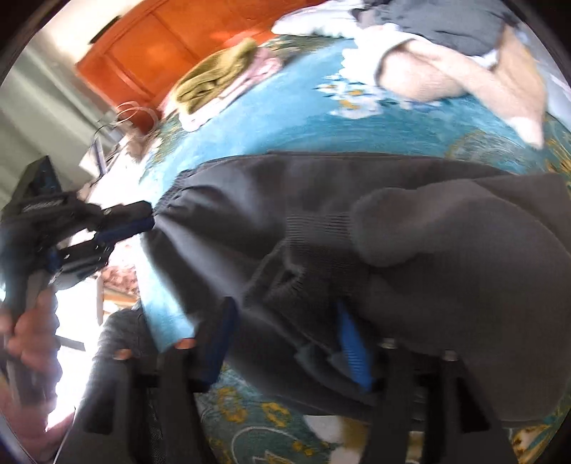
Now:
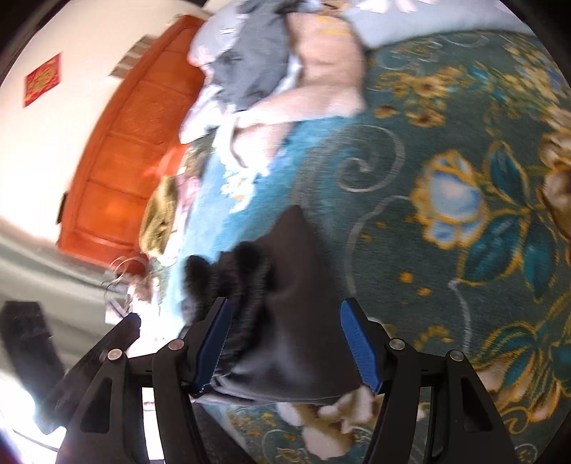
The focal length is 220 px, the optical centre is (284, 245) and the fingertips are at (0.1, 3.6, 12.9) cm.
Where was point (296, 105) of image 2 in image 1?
[487, 85]
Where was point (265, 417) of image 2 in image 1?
[269, 408]
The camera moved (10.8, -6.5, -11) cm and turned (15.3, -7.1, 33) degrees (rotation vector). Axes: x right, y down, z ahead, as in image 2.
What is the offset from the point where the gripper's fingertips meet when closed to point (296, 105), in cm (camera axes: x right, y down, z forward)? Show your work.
Match in image 1: (487, 85)
Lens distortion: too large to triangulate
Depth by eye ≈ 26.2 cm
Right of the camera ≈ 1.7 cm
Down from the camera ≈ -19.6 cm
Offset = (right, down, depth) - fingertips = (1.7, -19.6, 26.2) - (0.1, 3.6, 12.9) = (1.6, -23.2, 13.3) cm
Between the fingers? no
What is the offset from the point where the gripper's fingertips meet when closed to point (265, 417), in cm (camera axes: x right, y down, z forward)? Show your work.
Match in image 1: (269, 408)
Lens distortion: too large to triangulate
Depth by eye ≈ 21.1 cm
Right of the camera ≈ -2.4 cm
Down from the camera ≈ 21.6 cm
Offset = (right, down, depth) - fingertips = (-2.4, 21.6, 21.1) - (0.1, 3.6, 12.9) = (-2.5, 18.0, 8.2) cm
Between the fingers? no
